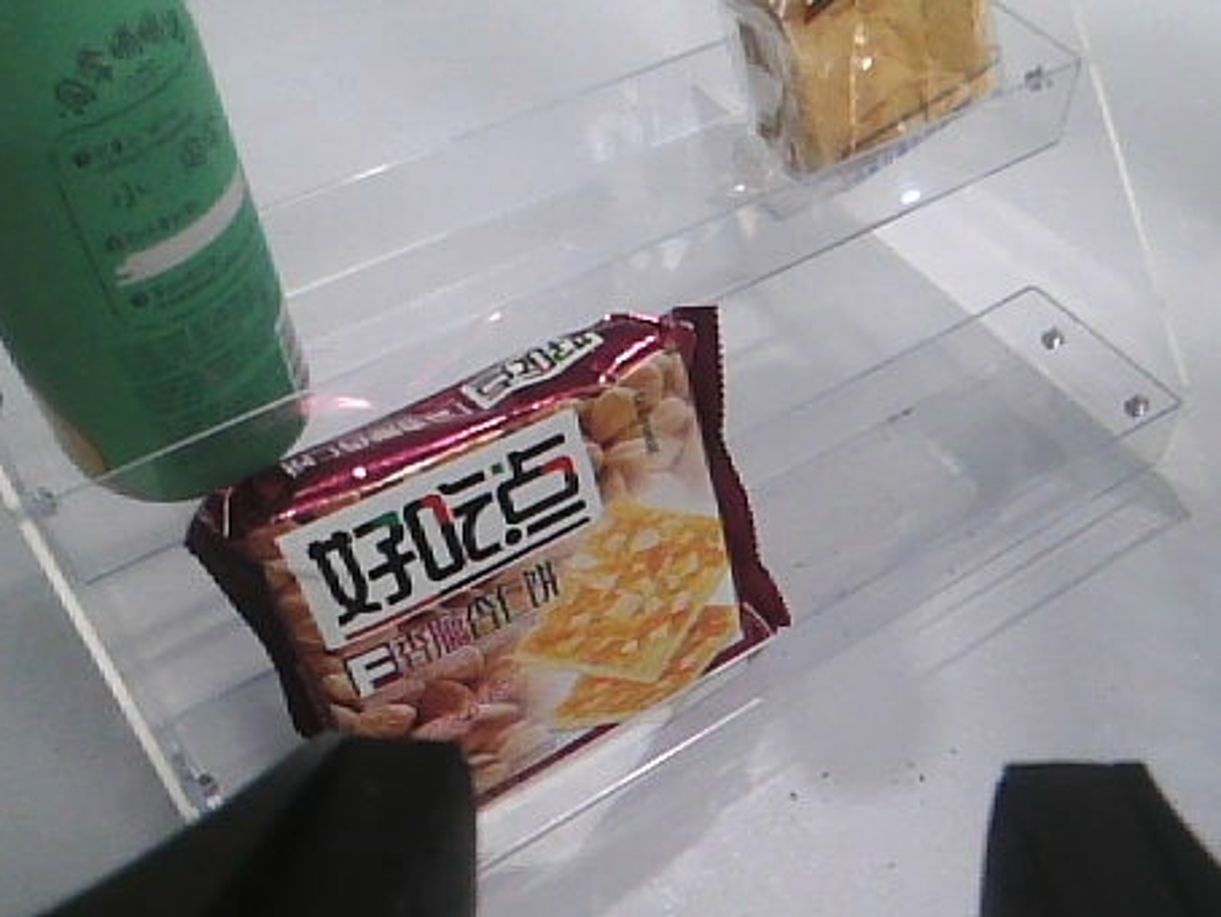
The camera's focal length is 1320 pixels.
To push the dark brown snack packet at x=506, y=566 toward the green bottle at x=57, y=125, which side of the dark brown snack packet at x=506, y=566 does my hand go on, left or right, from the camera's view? Right
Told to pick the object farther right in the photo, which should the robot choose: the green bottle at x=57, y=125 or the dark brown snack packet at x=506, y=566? The dark brown snack packet
